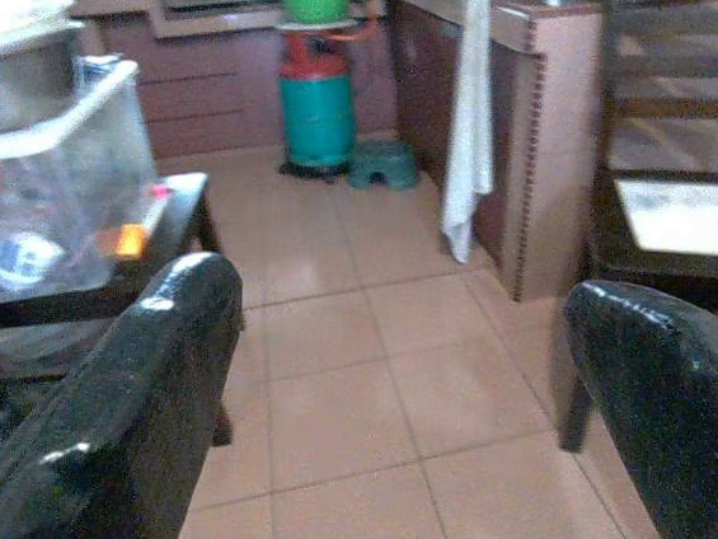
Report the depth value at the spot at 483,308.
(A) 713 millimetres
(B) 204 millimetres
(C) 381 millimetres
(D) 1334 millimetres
(D)
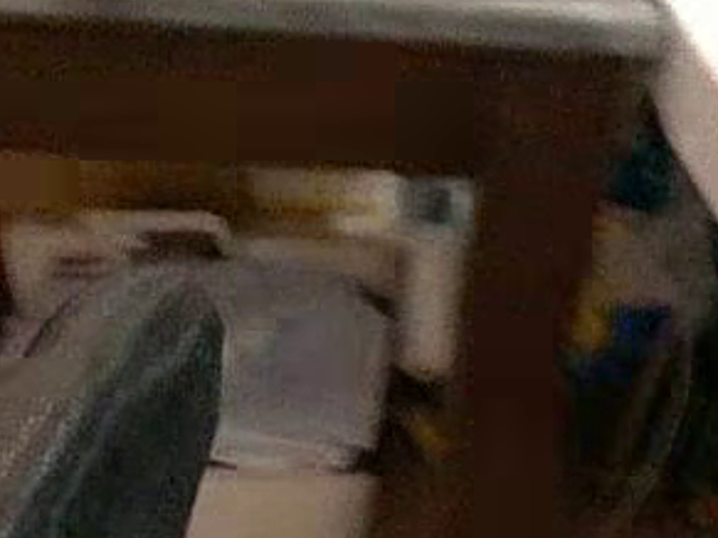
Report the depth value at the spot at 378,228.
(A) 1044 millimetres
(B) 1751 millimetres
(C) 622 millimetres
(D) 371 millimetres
(A)
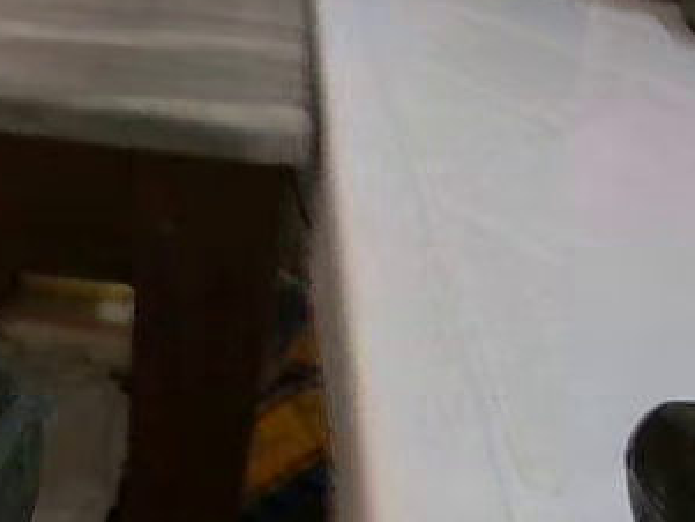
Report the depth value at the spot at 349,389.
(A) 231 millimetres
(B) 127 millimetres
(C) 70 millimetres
(A)
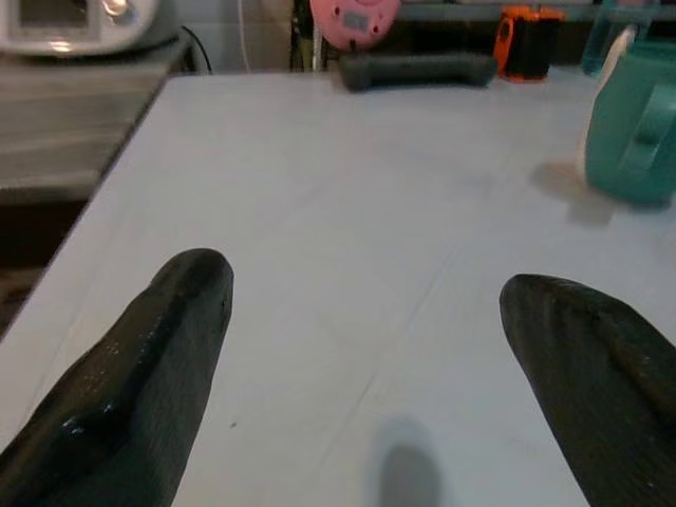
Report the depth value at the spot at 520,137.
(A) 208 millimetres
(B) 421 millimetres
(B)
